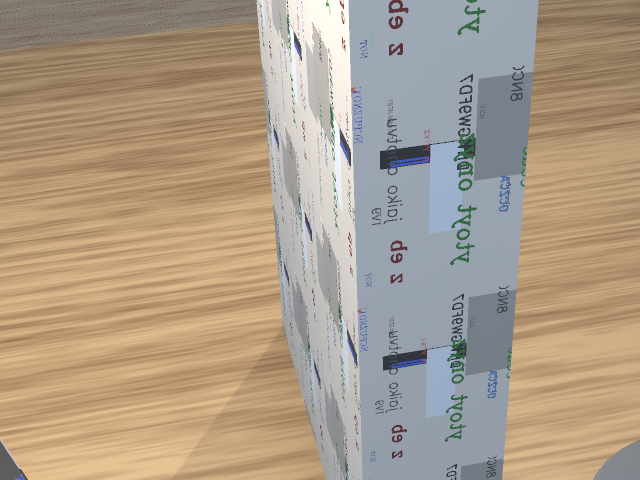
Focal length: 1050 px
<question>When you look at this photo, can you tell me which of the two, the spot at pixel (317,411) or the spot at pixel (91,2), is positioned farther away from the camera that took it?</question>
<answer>the spot at pixel (91,2)</answer>
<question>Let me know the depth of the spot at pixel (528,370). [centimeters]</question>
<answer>55.1 cm</answer>
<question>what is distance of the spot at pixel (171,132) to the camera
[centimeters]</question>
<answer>78.9 cm</answer>
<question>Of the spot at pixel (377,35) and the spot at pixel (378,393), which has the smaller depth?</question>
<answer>the spot at pixel (377,35)</answer>
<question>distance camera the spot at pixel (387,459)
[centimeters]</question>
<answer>37.7 cm</answer>
